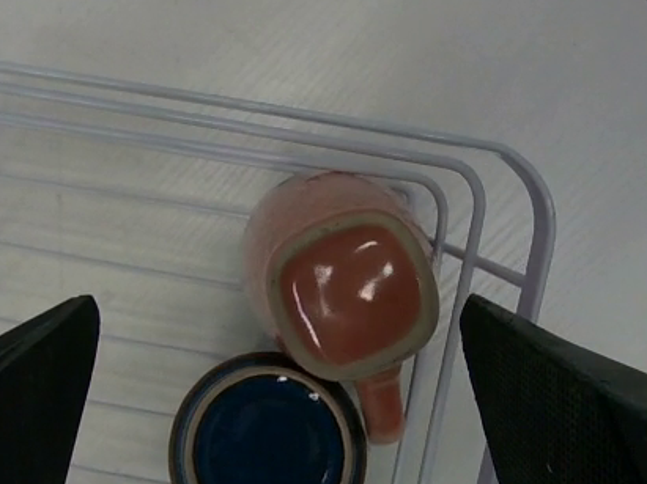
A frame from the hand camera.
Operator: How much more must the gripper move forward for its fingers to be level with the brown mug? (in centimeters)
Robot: Approximately 0.8 cm
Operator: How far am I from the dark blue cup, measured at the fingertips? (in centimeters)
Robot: Approximately 5.6 cm
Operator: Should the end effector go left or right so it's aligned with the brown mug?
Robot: Right
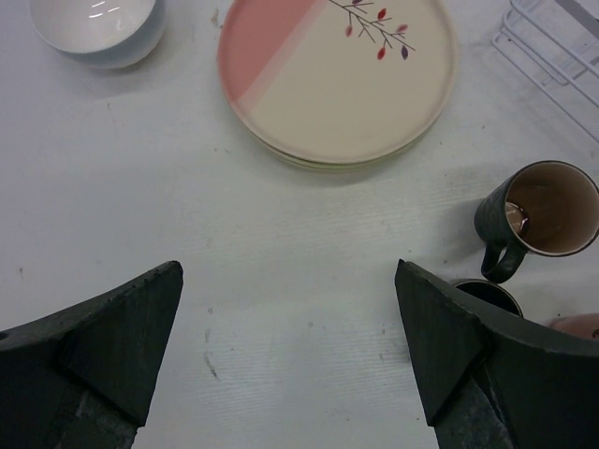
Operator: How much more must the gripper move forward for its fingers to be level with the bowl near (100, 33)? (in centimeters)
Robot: Approximately 28.9 cm
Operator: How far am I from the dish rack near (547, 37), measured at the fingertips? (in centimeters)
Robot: Approximately 38.1 cm
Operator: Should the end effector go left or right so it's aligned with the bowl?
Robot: Left
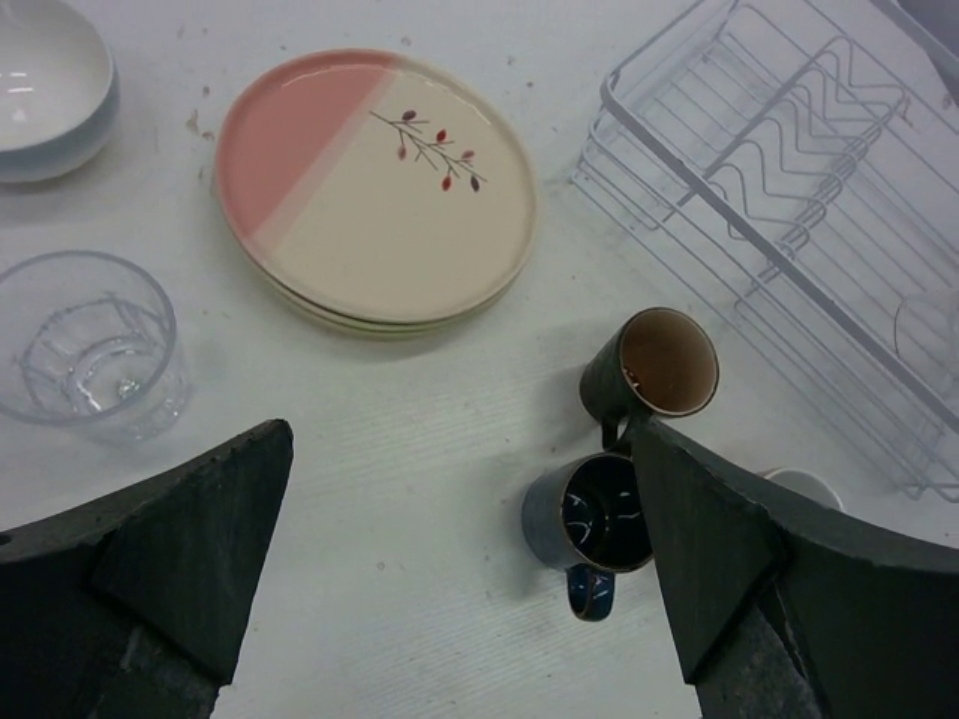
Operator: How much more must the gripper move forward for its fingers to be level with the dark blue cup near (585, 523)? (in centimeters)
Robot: Approximately 8.4 cm
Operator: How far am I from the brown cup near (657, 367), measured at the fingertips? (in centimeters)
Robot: Approximately 28.1 cm
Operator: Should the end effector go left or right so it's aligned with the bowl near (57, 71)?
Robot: Left
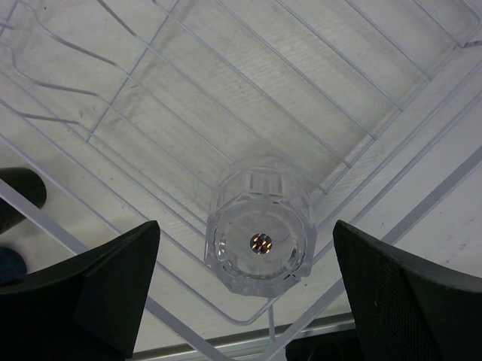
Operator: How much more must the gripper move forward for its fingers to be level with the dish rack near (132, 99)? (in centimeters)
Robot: Approximately 15.1 cm
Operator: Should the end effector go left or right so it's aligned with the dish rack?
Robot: Left
